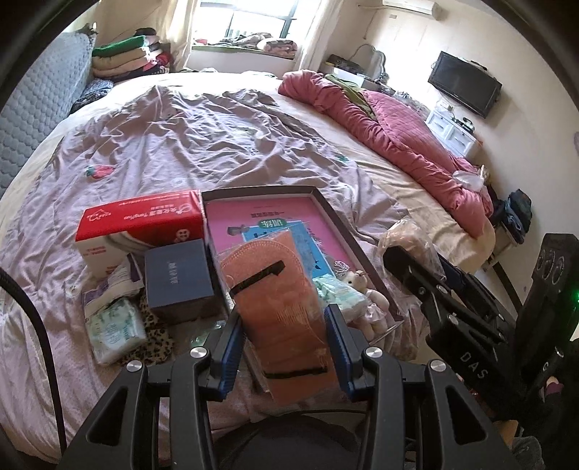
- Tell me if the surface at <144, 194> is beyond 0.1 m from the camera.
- yes
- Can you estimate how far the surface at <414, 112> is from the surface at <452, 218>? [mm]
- 709 mm
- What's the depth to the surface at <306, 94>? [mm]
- 940 mm
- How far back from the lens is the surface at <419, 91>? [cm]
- 171.5 cm
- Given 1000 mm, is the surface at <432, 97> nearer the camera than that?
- no
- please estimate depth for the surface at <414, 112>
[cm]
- 91.0 cm
